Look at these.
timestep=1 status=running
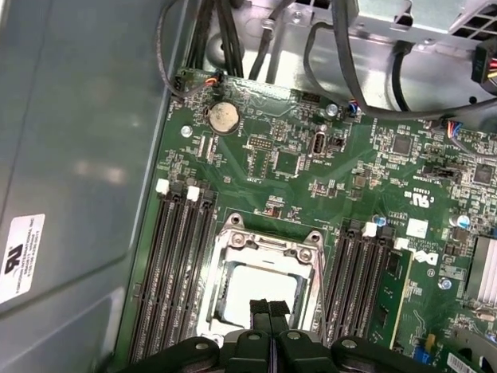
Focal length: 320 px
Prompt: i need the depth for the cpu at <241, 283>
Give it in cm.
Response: About 20.7 cm.

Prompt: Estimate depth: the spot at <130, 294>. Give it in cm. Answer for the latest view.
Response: About 21.7 cm.

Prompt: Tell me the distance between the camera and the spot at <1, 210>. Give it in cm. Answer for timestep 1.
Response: About 9.7 cm.

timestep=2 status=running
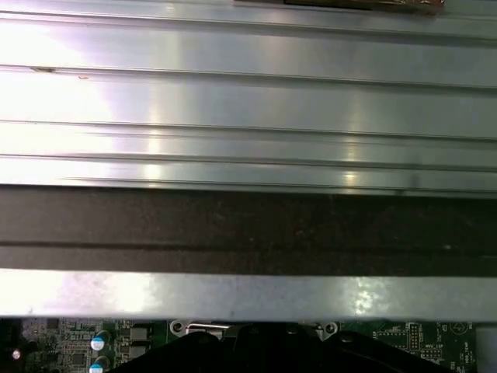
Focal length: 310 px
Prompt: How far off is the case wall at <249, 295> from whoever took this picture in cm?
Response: About 4.4 cm.

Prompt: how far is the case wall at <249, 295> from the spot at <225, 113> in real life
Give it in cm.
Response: About 20.4 cm.

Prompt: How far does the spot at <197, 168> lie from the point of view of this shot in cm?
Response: About 23.6 cm.

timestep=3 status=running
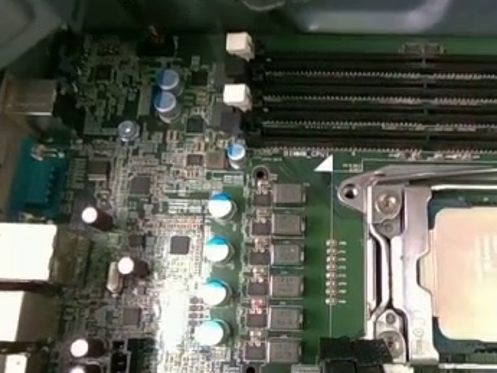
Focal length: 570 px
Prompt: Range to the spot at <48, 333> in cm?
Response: About 19.3 cm.

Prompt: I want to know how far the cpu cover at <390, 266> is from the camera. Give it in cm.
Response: About 18.8 cm.

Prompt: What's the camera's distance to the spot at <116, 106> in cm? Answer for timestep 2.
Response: About 22.9 cm.

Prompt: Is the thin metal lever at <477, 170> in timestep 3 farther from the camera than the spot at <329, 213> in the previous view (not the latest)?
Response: Yes.

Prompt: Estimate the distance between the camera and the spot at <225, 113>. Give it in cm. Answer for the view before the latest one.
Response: About 23.4 cm.

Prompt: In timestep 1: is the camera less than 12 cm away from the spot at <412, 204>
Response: No.

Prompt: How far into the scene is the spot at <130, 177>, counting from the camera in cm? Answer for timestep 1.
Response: About 18.9 cm.

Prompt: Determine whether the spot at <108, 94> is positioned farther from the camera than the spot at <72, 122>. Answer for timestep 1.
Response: Yes.

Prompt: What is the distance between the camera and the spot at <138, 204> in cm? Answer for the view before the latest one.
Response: About 4.3 cm.

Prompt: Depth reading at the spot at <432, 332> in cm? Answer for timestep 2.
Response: About 19.4 cm.

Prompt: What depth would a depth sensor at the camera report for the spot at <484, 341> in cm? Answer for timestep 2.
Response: About 21.0 cm.

